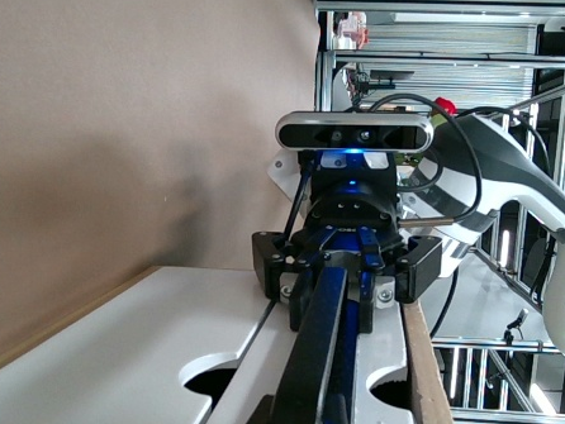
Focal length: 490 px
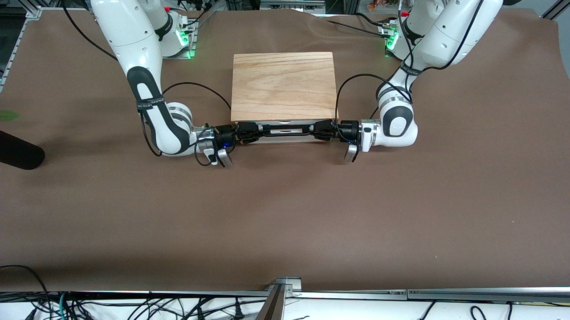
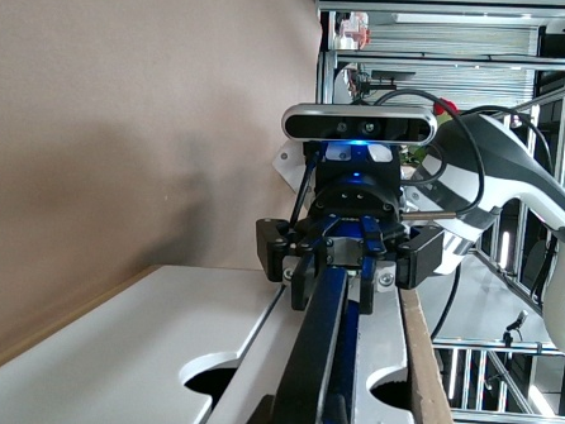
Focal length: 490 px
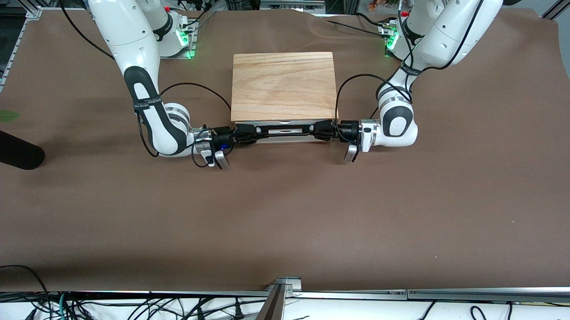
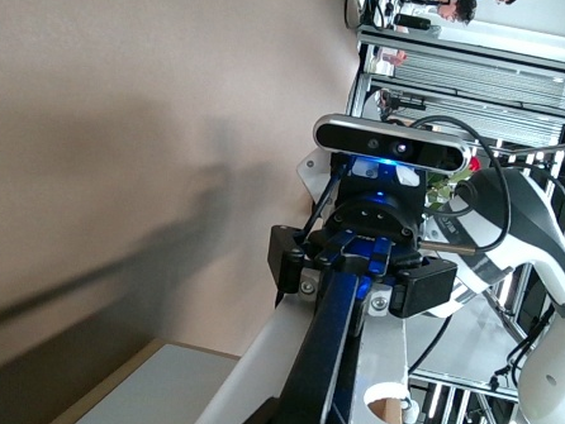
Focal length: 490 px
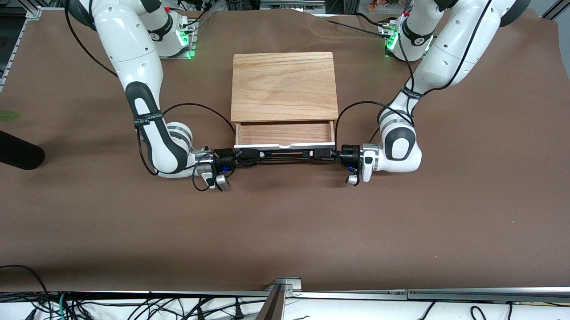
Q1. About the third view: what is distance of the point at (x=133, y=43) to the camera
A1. The range from the camera to the point at (x=133, y=43) is 0.364 m.

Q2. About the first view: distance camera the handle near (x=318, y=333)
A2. The camera sees the handle near (x=318, y=333) at a depth of 0.174 m.

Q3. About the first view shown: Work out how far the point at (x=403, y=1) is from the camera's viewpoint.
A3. Looking through the camera, the point at (x=403, y=1) is about 1.289 m away.

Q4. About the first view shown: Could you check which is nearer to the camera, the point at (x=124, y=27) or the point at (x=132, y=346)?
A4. Out of the point at (x=124, y=27) and the point at (x=132, y=346), closest to the camera is the point at (x=132, y=346).

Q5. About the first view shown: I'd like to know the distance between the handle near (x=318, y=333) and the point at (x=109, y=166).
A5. The vector from the handle near (x=318, y=333) to the point at (x=109, y=166) has a length of 0.218 m.

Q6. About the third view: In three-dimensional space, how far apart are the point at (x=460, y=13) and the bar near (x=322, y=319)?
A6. A string stretched from the point at (x=460, y=13) to the bar near (x=322, y=319) would measure 1.323 m.

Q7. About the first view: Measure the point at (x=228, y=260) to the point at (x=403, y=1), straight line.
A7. The actual distance between the point at (x=228, y=260) and the point at (x=403, y=1) is close to 0.985 m.

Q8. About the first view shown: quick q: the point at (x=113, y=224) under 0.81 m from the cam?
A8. Yes.

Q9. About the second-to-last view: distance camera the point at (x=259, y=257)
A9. Relative to the camera, the point at (x=259, y=257) sits at a depth of 0.736 m.

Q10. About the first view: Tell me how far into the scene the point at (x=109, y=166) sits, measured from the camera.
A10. The point at (x=109, y=166) is at a depth of 0.337 m.

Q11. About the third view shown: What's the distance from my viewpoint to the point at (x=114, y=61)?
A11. The scene depth at the point at (x=114, y=61) is 0.340 m.

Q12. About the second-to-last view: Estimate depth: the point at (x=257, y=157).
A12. The distance between the lens and the point at (x=257, y=157) is 0.617 m.

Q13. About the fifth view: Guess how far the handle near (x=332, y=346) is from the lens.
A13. From where the picture was taken, the handle near (x=332, y=346) is about 0.159 m away.

